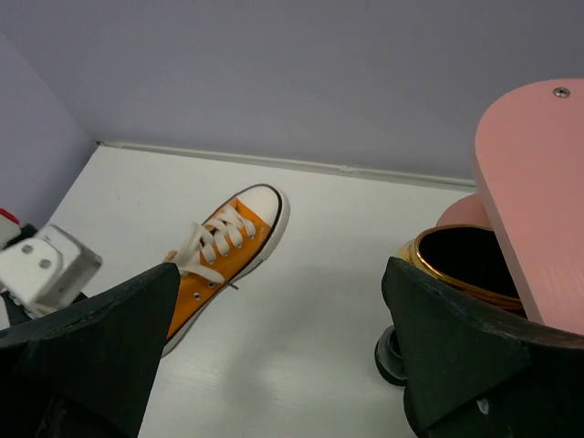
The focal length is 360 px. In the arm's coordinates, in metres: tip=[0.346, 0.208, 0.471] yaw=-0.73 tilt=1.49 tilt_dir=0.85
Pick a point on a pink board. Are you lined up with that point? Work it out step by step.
Pink board: at (530, 132)
Spot straight below the gripper: (328, 414)
Offset right in the image ≈ 0.182 m
Offset up in the image ≈ 0.147 m
Image right, in the arm's axes = (cos(yaw), sin(yaw)) = (cos(-0.73), sin(-0.73)) = (0.745, -0.667)
Image up, in the arm's axes = (-sin(yaw), cos(yaw)) = (0.667, 0.745)
Move = offset right × image right + offset up × image up = 0.182 × (0.745, -0.667) + 0.147 × (0.667, 0.745) = (0.234, -0.012) m
New position = tip + move = (0.346, 0.208) + (0.234, -0.012) = (0.580, 0.196) m
Length of the move = √(0.234² + (-0.012)²) = 0.234 m
Lined up (within 0.02 m)? 0.234 ≥ 0.02, so no
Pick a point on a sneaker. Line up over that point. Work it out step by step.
Sneaker: at (224, 248)
Spot straight below the gripper: (328, 414)
Offset right in the image ≈ -0.093 m
Offset up in the image ≈ 0.130 m
Image right, in the arm's axes = (cos(yaw), sin(yaw)) = (cos(-0.73), sin(-0.73)) = (0.745, -0.667)
Image up, in the arm's axes = (-sin(yaw), cos(yaw)) = (0.667, 0.745)
Move = offset right × image right + offset up × image up = -0.093 × (0.745, -0.667) + 0.130 × (0.667, 0.745) = (0.017, 0.159) m
New position = tip + move = (0.346, 0.208) + (0.017, 0.159) = (0.363, 0.367) m
Length of the move = √(0.017² + 0.159²) = 0.160 m
Lined up to begin with (within 0.02 m)? 0.160 ≥ 0.02, so no
